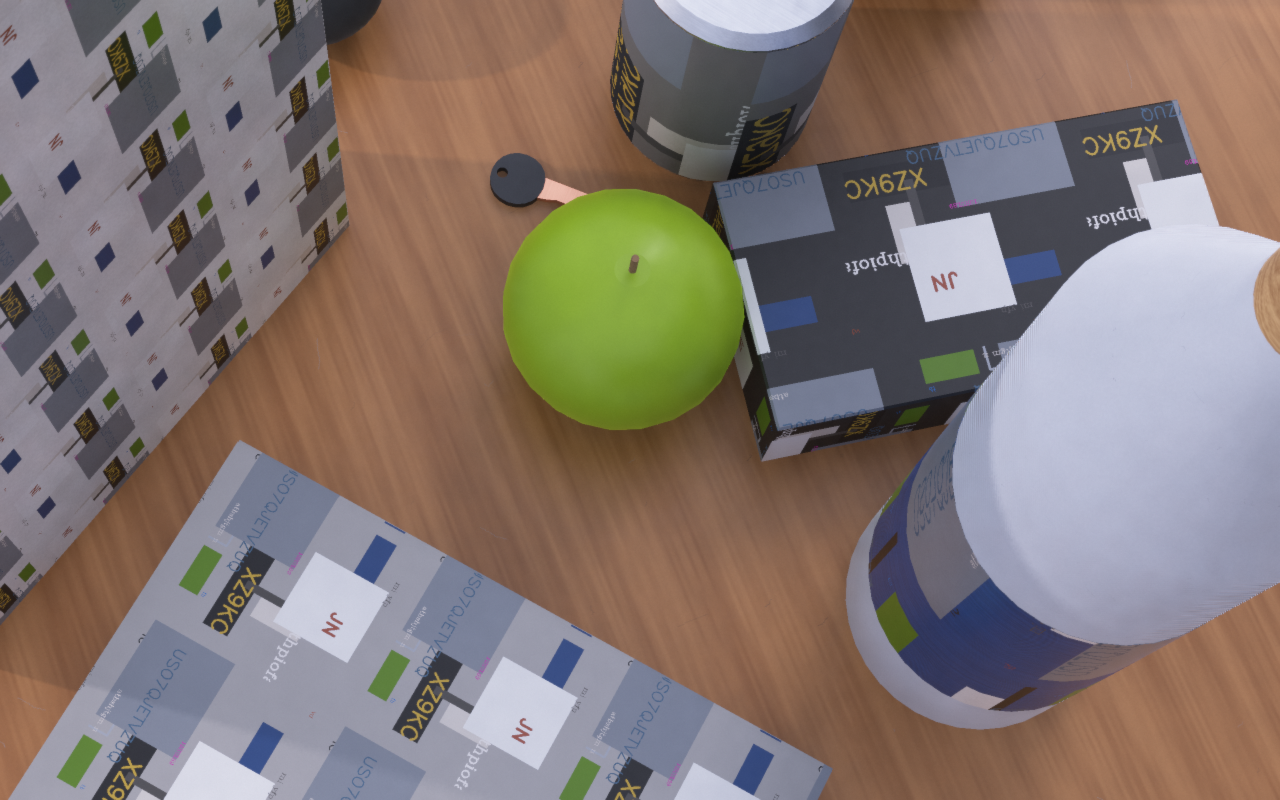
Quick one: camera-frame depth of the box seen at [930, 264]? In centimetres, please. 68.7
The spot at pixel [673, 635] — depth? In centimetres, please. 68.1
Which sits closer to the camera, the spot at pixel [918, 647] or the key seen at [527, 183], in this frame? spot at pixel [918, 647]
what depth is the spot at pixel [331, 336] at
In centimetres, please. 70.2
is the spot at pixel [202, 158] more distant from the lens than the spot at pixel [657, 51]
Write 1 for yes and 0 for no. 0
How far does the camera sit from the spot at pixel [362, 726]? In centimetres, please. 63.5
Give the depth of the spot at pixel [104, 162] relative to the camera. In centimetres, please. 50.4
